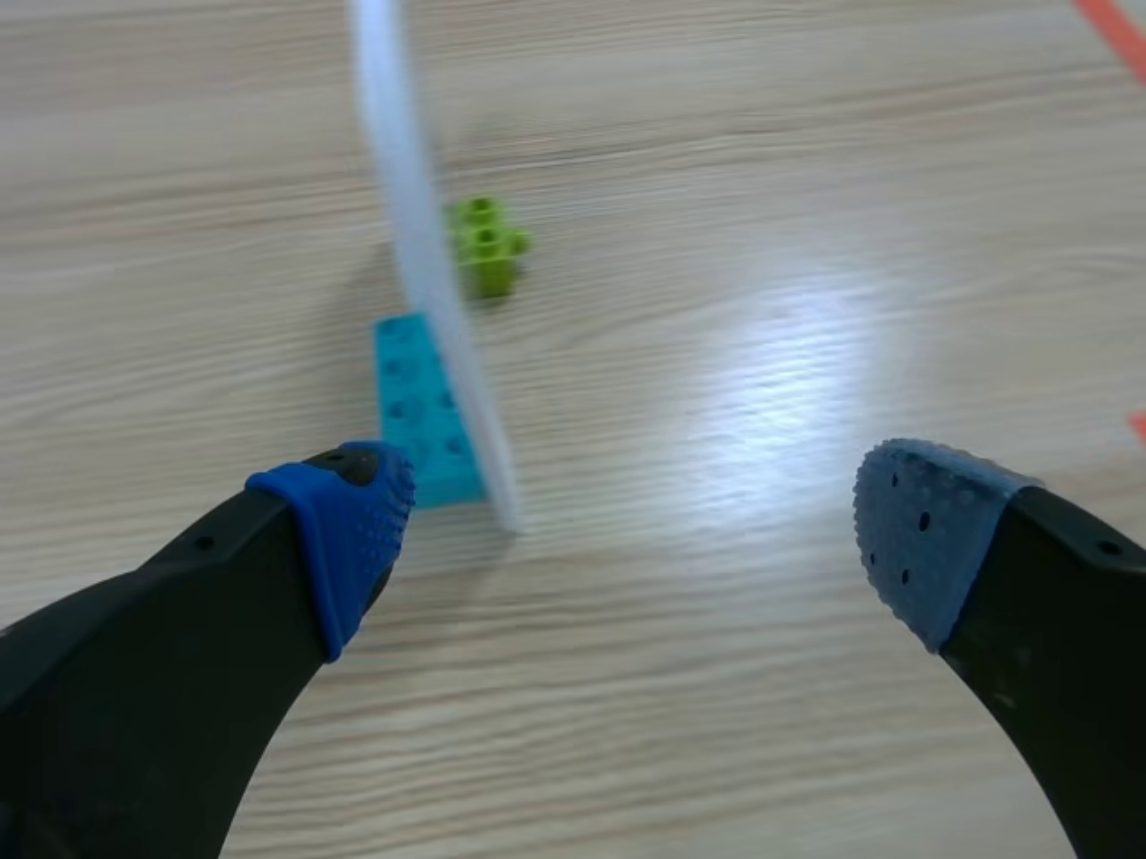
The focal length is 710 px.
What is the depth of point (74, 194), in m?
0.299
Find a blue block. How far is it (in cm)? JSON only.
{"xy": [423, 425], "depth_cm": 22.0}
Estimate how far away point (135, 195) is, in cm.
29.8
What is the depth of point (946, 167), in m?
0.300
